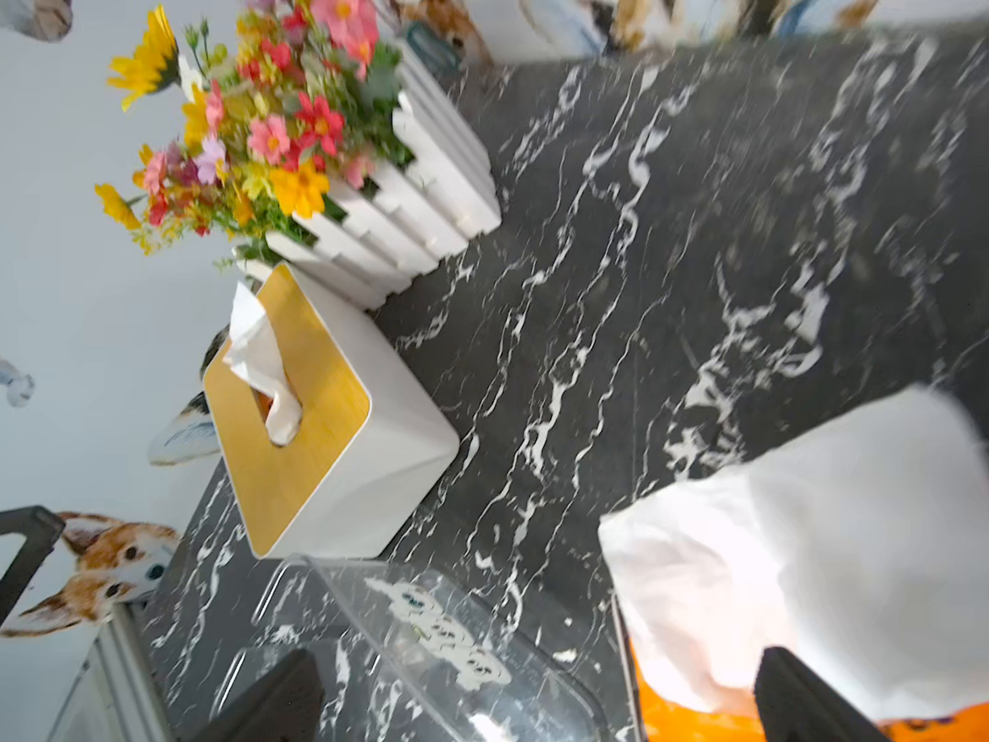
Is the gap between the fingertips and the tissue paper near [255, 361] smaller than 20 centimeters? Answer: no
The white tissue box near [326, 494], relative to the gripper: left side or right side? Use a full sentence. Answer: To bring the tool in line with the white tissue box near [326, 494], nudge it left.
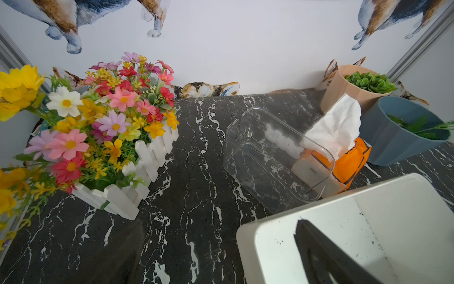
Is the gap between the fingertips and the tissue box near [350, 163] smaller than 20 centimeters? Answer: no
